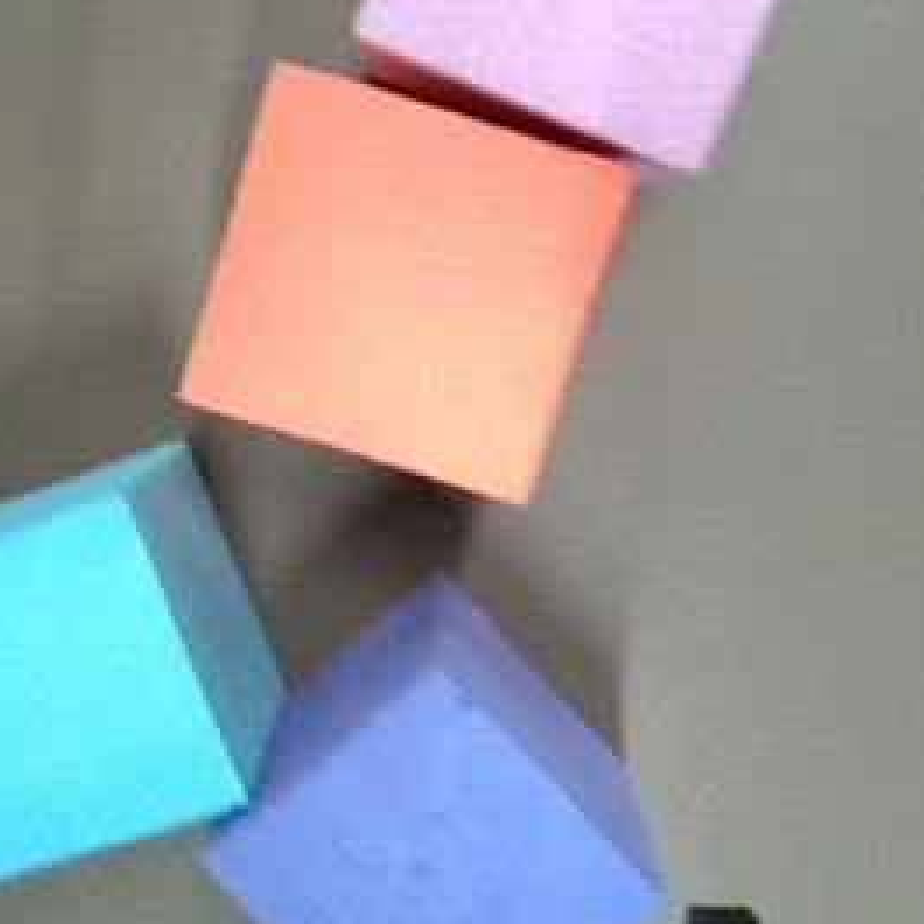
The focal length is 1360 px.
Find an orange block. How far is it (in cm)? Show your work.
Pixel: (411, 271)
Edge pixels: (228, 232), (580, 335)
Size in pixels = √((580 − 228)² + (335 − 232)²) = 367 px
True size ≈ 6.1 cm
Distance = focal length × true size / size in pixels = 1360 × 6.1 / 367 = 22.6 cm
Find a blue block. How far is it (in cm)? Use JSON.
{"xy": [61, 649], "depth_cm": 24.3}
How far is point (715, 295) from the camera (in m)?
0.28
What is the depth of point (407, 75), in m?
0.23
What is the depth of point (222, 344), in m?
0.23
